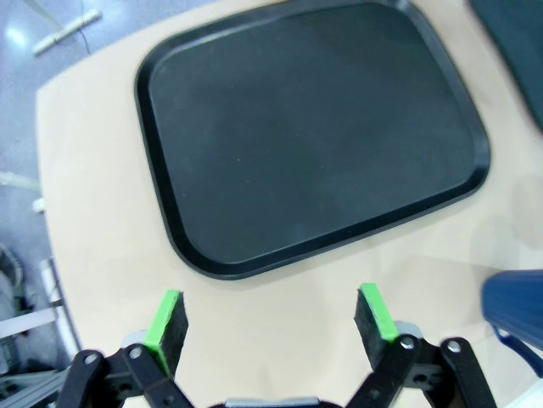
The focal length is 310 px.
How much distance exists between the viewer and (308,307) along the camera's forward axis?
10.79 inches

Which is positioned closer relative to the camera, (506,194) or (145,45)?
(506,194)

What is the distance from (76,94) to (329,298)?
36.4cm

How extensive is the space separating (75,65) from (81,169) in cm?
14.3

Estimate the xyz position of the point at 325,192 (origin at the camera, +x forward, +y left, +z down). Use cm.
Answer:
(27.9, -5.0, -1.5)

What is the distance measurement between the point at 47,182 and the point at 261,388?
32.8 cm

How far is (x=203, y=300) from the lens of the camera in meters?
0.277

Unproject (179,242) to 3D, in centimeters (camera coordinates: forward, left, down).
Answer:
(27.0, 8.3, 3.0)

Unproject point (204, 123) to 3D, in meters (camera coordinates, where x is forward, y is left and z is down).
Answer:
(0.287, 0.064, -0.083)

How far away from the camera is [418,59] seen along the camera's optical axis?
289 mm

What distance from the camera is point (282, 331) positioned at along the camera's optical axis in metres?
0.273

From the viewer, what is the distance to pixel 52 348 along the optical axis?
1.034m

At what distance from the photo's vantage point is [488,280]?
26.5 centimetres

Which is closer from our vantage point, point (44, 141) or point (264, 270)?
point (264, 270)

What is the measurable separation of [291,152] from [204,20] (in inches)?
7.48

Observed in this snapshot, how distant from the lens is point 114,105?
0.974ft

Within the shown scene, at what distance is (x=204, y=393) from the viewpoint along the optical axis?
269mm

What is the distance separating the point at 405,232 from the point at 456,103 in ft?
0.522

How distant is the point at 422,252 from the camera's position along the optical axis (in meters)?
0.275

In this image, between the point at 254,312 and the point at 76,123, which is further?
the point at 76,123

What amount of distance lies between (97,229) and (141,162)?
8.5cm
